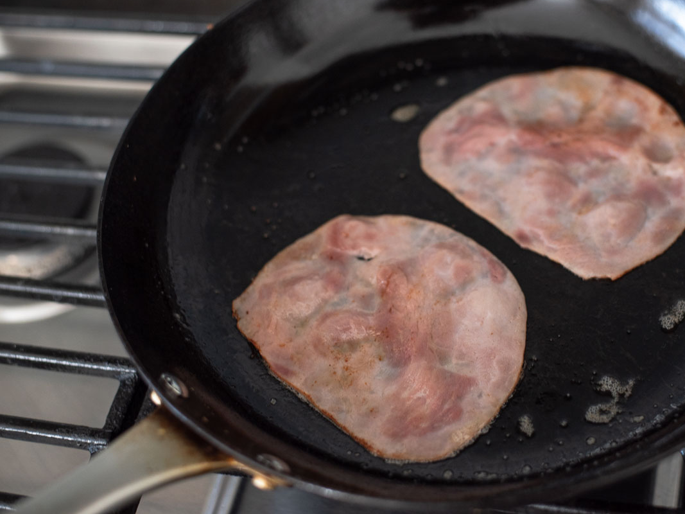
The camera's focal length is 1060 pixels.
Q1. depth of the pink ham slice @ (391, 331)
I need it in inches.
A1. Approx. 15.0 inches

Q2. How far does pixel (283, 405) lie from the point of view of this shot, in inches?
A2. Approx. 14.5 inches

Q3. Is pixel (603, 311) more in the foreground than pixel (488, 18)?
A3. Yes

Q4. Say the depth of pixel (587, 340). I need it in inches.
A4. Approx. 15.0 inches

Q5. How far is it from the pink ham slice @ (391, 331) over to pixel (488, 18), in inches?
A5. Approx. 6.7 inches

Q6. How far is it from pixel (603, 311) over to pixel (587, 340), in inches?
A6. Approx. 0.5 inches

